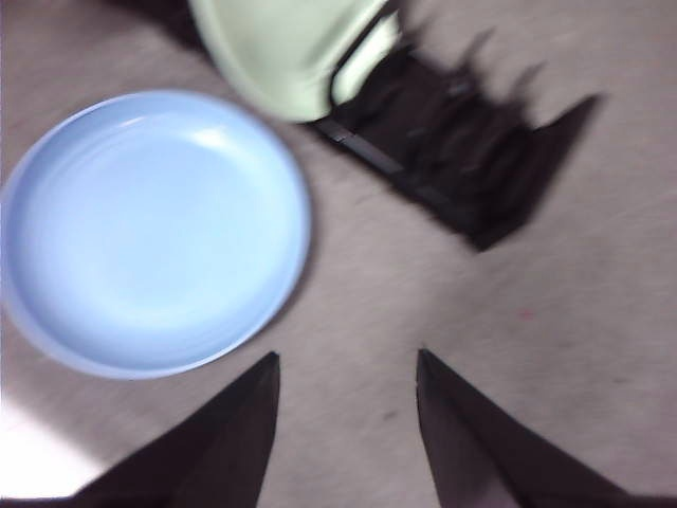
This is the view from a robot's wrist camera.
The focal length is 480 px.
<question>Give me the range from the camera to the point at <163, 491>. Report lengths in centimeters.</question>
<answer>Maybe 6.8 cm.</answer>
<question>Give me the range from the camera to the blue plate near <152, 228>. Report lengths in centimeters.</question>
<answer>Maybe 34.7 cm.</answer>
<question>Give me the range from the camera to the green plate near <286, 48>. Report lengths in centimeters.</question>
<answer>Maybe 35.2 cm.</answer>
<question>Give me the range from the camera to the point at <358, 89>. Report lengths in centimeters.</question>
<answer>Maybe 37.2 cm.</answer>
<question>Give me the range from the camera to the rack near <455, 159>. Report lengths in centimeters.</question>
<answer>Maybe 38.9 cm.</answer>
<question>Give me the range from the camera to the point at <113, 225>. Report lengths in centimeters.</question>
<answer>Maybe 34.3 cm.</answer>
